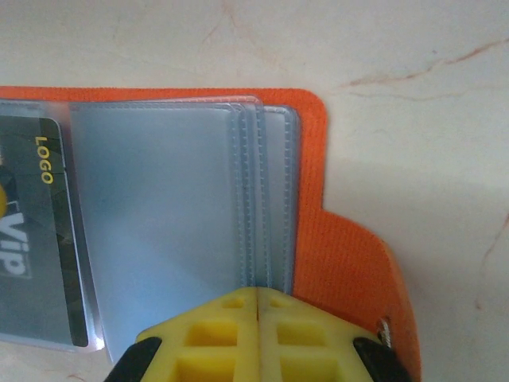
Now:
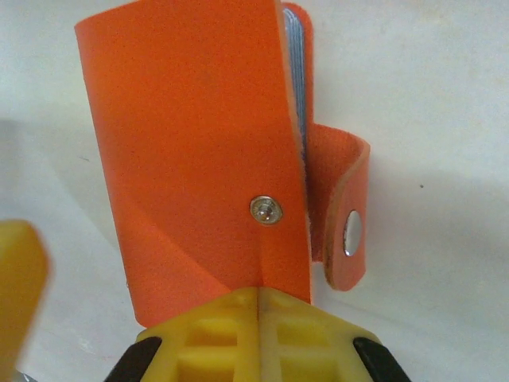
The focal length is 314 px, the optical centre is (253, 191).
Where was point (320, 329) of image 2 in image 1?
on the gripper
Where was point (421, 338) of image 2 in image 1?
hidden
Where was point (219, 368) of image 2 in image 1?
on the gripper
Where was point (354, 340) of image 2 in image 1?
on the gripper
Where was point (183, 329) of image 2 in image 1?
on the gripper
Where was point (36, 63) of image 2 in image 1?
out of view
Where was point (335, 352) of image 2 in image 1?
on the gripper
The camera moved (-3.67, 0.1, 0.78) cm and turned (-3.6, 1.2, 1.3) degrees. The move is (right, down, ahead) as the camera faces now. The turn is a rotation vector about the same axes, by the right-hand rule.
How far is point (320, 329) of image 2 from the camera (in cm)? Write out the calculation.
Match in image 1: it moves with the camera, so can't triangulate
Depth ≈ 7.0 cm
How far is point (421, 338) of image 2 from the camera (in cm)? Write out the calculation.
Match in image 1: hidden, so can't triangulate
Depth ≈ 9.2 cm
